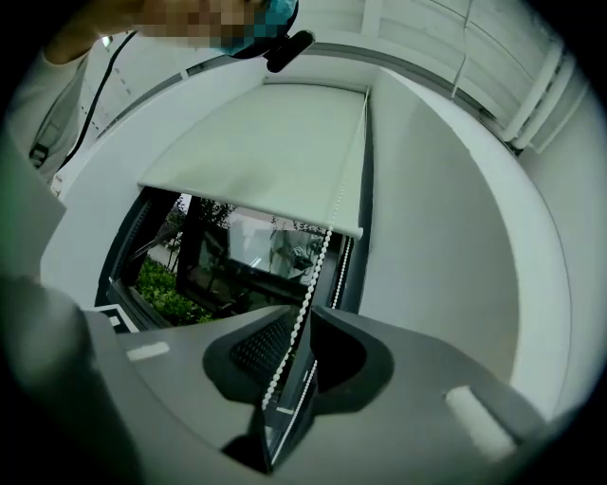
1. Going by depth from the camera, is the point at [197, 280] the nearer one relative to the point at [205, 319]?
yes
2. Between the point at [307, 362] and the point at [197, 280], how far is it? Use centimeters. No need to be exact.
65
3. What distance separates the point at [346, 184] from the camera? Use centimeters. No need to be exact.
30
4. Estimate the distance from the camera to the point at [303, 361]. Use centimeters. No need to be exact.
22
5. Estimate the camera's range to the point at [330, 198]. Use centimeters. No need to be exact.
28
6. What distance is the point at [307, 362] from the camera at? Use centimeters. No need to be exact.
22
7. Tell me how far into the scene the point at [325, 212] sits, measured from the camera. Use centimeters. No need to be exact.
27
